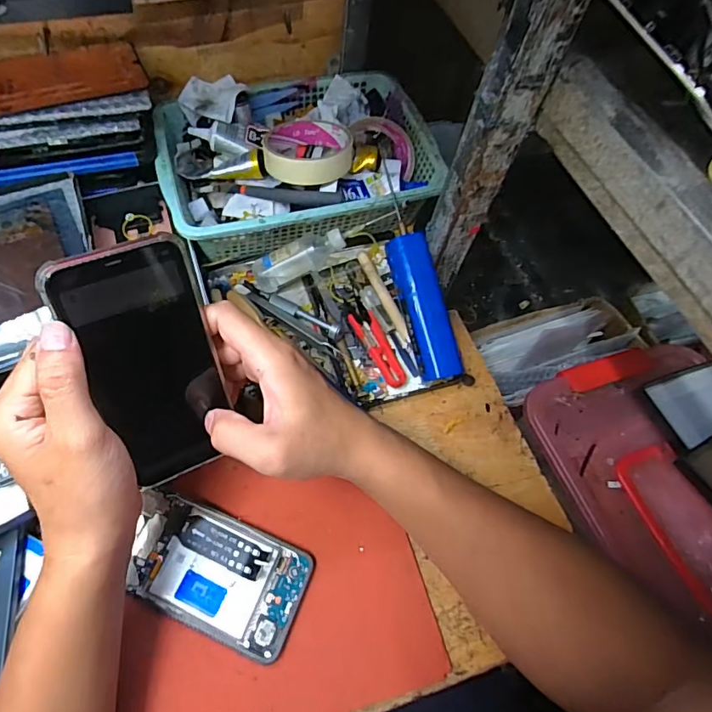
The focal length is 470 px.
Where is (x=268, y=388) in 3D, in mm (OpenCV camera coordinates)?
(-54, 20, 282)

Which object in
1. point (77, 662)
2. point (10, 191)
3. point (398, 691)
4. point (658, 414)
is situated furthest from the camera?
point (658, 414)

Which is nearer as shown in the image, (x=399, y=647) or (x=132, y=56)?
(x=399, y=647)

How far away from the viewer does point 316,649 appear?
0.331 meters

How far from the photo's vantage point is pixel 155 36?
0.424 meters

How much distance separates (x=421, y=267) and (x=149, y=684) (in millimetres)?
375

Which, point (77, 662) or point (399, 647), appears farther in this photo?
point (399, 647)

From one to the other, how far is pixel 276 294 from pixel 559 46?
0.289m

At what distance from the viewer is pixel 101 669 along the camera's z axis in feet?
0.836

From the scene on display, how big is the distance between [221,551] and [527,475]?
25.5 centimetres

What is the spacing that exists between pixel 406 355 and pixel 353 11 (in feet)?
1.131

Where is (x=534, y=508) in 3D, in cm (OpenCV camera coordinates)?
(14.3, 12.4, 40.3)

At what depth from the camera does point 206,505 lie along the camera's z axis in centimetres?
36.3

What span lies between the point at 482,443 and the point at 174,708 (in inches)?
11.82

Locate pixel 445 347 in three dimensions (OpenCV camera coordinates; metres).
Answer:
(0.075, -0.007, 0.418)

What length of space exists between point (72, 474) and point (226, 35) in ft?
1.416

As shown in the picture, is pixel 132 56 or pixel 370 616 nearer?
pixel 370 616

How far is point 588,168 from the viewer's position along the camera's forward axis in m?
0.293

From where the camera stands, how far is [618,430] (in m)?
0.479

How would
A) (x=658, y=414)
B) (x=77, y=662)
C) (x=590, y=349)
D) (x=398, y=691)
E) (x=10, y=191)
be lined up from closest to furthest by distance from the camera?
(x=77, y=662), (x=398, y=691), (x=10, y=191), (x=658, y=414), (x=590, y=349)

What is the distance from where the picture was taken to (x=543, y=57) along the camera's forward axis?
0.913 feet

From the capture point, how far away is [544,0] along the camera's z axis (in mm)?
252

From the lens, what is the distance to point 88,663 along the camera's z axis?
0.248 m
